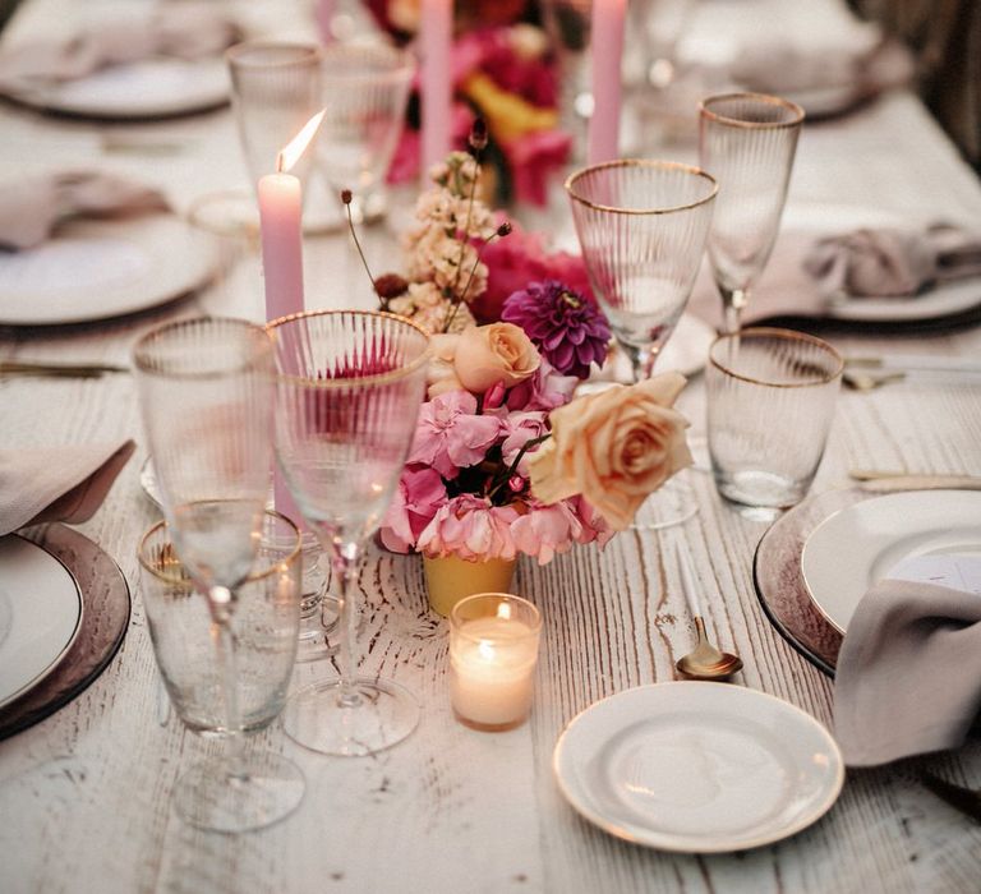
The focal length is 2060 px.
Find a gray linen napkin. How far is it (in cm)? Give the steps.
Location: (825, 70)
Opposite edges: (731, 73), (913, 68)
Apparent size = √((913 - 731)² + (73 - 68)²) = 182 px
Real size ≈ 17.8 cm
Depth = focal length × real size / apparent size = 2060 × 17.8 / 182 = 201.5 cm
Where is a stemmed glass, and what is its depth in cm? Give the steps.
Location: (217, 529)
Opposite edges: (198, 322), (240, 828)
Apparent size = √((240 - 198)² + (828 - 322)²) = 508 px
Real size ≈ 22.6 cm
Depth = focal length × real size / apparent size = 2060 × 22.6 / 508 = 91.6 cm
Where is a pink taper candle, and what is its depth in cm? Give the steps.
Location: (285, 258)
Opposite edges: (281, 511), (319, 113)
Apparent size = √((319 - 281)² + (511 - 113)²) = 400 px
Real size ≈ 21.3 cm
Depth = focal length × real size / apparent size = 2060 × 21.3 / 400 = 109.7 cm
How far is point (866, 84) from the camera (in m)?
2.045
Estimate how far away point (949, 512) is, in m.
1.170
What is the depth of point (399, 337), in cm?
97.6
